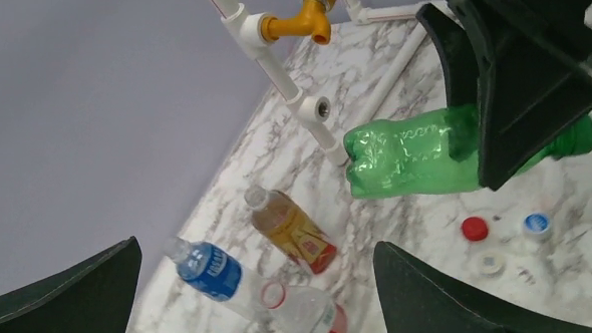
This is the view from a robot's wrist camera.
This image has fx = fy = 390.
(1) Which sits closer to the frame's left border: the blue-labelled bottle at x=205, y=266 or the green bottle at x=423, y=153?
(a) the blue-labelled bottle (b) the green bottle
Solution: (a) the blue-labelled bottle
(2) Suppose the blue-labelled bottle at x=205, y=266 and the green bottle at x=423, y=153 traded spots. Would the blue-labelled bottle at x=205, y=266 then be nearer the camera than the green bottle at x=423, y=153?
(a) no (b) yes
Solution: (b) yes
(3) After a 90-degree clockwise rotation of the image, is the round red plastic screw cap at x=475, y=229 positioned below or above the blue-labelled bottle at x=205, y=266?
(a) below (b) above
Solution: (a) below
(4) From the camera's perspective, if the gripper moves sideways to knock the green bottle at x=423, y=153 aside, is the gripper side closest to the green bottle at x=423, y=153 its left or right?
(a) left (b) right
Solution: (b) right
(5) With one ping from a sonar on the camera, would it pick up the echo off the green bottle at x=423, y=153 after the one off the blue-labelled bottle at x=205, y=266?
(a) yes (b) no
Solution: (b) no
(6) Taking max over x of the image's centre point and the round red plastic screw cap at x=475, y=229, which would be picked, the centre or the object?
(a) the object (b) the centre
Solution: (a) the object
